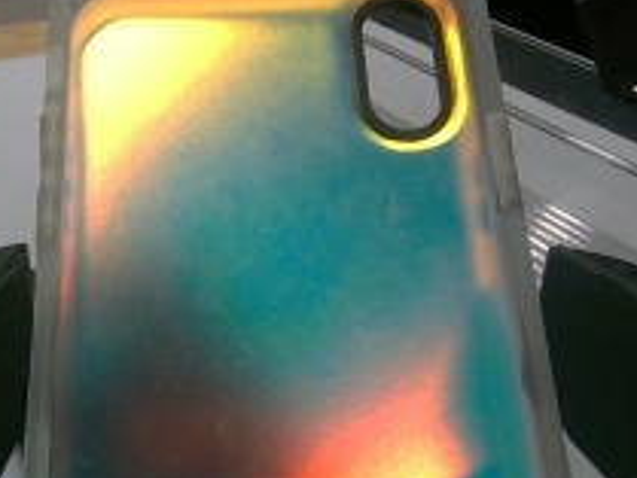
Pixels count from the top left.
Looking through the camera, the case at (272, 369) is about 0.085 metres away.
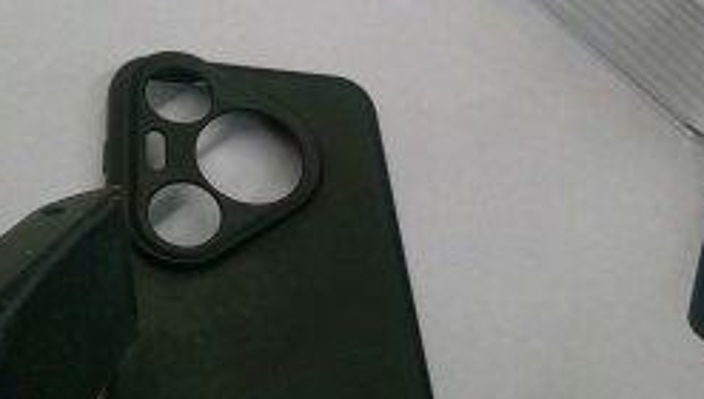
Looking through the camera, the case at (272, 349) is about 0.144 metres away.
